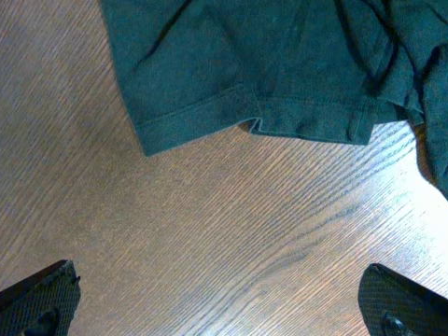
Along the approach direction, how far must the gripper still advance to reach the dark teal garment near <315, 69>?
The dark teal garment near <315, 69> is 13.3 cm ahead.
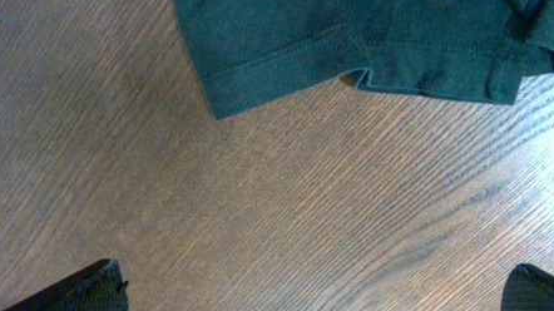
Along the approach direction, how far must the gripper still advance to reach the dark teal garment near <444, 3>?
The dark teal garment near <444, 3> is 13.4 cm ahead.
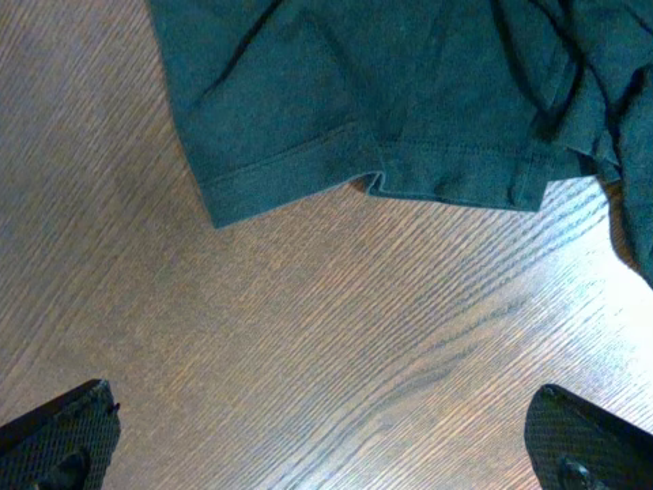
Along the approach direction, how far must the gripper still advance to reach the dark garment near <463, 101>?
The dark garment near <463, 101> is 13.3 cm ahead.
